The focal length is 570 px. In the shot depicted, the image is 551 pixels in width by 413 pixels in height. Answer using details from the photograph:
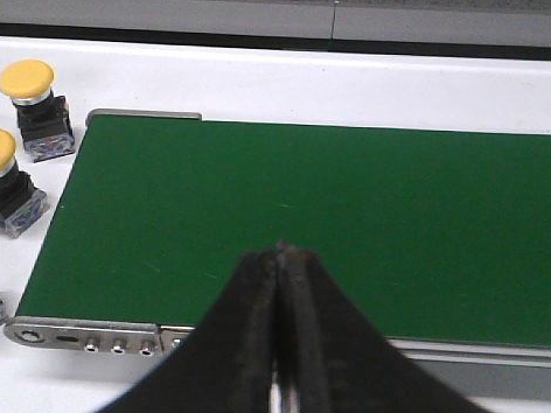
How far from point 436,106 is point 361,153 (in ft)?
0.518

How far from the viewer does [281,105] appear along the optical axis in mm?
494

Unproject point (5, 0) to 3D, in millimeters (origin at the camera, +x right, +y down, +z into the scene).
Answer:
(-250, -190, 518)

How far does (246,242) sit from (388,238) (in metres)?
0.082

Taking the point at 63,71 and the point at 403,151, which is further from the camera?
the point at 63,71

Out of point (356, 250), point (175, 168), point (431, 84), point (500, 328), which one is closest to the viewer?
point (500, 328)

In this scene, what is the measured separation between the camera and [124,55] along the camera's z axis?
53.1cm

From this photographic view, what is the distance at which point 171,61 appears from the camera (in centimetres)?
52.7

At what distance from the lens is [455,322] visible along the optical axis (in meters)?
0.303

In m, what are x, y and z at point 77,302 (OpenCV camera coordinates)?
(-0.104, 0.050, 0.307)

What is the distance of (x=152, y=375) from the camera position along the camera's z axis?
75mm

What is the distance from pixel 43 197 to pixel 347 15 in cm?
30.0

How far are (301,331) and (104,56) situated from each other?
49.8 cm

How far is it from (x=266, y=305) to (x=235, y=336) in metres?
0.011

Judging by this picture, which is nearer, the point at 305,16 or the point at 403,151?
the point at 403,151

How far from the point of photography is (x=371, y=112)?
0.490 meters

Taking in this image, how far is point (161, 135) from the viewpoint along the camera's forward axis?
379mm

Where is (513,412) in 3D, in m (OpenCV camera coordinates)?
(0.137, 0.118, 0.345)

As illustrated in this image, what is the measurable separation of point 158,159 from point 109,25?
0.237m

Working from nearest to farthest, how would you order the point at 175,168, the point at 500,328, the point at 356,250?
the point at 500,328 → the point at 356,250 → the point at 175,168

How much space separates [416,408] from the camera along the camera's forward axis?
2.66 inches

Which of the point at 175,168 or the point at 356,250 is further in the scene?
the point at 175,168

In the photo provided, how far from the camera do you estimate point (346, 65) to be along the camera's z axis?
0.528 metres
